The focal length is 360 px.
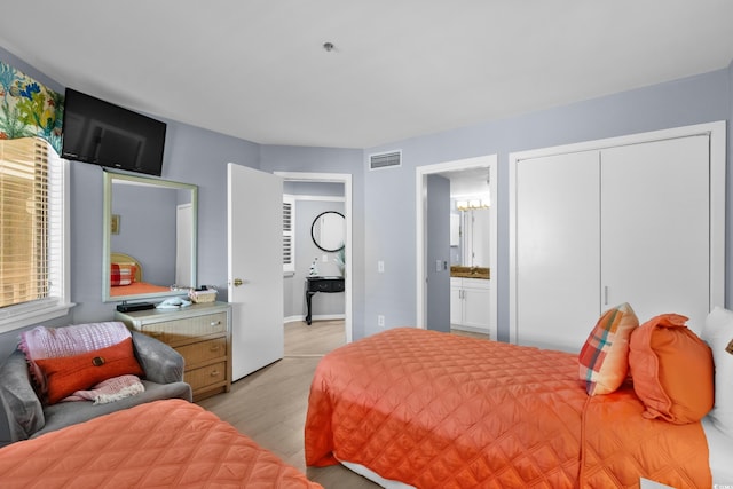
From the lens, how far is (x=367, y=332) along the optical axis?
13.7 ft

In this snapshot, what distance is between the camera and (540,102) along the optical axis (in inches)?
113

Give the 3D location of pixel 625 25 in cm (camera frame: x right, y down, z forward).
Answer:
(137, -115, 187)

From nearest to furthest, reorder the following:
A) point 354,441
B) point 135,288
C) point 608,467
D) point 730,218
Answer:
point 608,467 < point 354,441 < point 730,218 < point 135,288

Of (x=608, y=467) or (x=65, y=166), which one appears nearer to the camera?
(x=608, y=467)

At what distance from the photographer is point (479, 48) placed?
2.09 meters

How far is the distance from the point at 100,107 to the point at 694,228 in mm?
4362

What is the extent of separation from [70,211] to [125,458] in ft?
7.36

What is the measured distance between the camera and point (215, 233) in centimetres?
363

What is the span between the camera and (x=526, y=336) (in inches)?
123

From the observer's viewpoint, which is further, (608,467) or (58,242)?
(58,242)

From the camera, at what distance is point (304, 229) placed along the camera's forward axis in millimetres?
6016

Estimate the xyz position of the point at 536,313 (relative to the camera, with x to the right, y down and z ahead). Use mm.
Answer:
(1466, 592, 3062)

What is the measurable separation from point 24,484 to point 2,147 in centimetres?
212

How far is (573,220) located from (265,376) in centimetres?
314

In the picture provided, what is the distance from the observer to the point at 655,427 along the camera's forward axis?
132 cm

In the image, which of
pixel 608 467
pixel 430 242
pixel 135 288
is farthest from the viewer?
pixel 430 242

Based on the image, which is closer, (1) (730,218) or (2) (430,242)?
(1) (730,218)

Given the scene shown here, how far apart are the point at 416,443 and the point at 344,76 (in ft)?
7.41

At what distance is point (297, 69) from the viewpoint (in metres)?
2.34

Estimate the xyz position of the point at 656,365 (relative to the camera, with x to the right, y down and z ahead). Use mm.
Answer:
(1120, 468, 1371)

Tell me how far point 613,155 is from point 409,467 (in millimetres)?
2622

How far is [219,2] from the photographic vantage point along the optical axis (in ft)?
5.56
